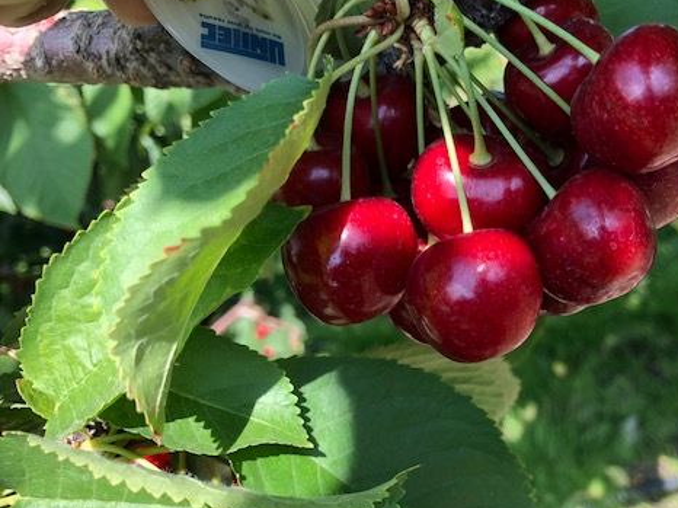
1. Sanity check: how long is the cherry stem near (445, 122) really in m? Answer in JSON.
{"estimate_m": 0.04}
2. How distant is the cluster of red cherries near (504, 200) from the red cherry near (643, 101) in m? Answer in JSON.
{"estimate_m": 0.03}
3. How far apart are the green leaf near (197, 224) and the cherry stem near (445, 122) in real space, point to point in m? Answer in JSON.
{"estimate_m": 0.06}
